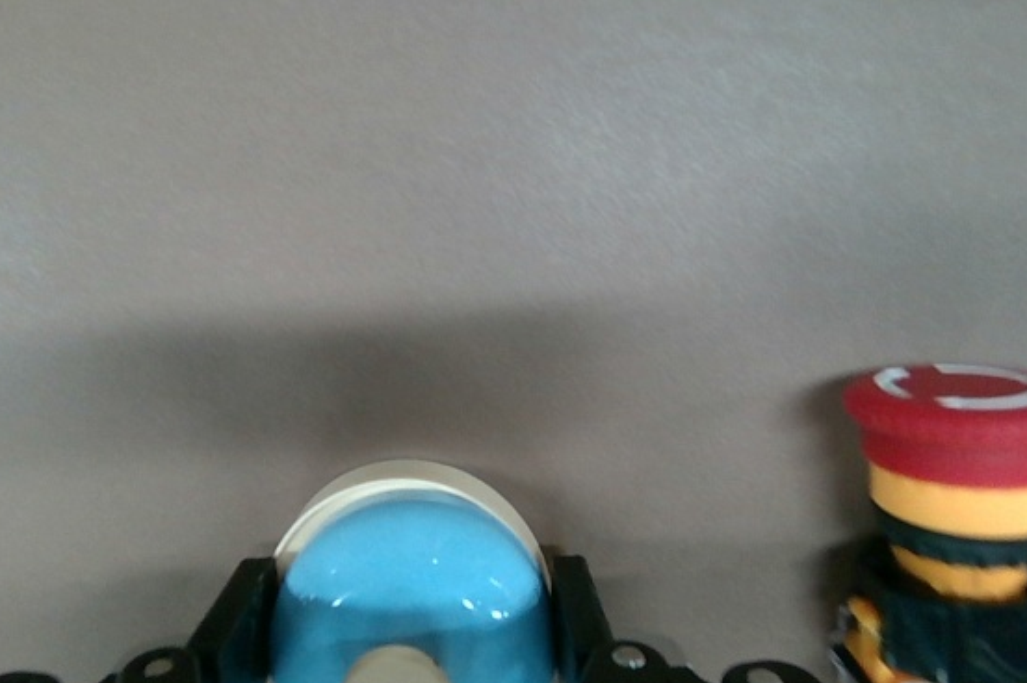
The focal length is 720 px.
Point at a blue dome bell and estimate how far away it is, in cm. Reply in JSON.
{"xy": [413, 622], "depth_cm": 12.5}
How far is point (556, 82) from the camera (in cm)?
14.6
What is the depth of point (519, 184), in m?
0.15
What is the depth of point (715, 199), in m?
0.14
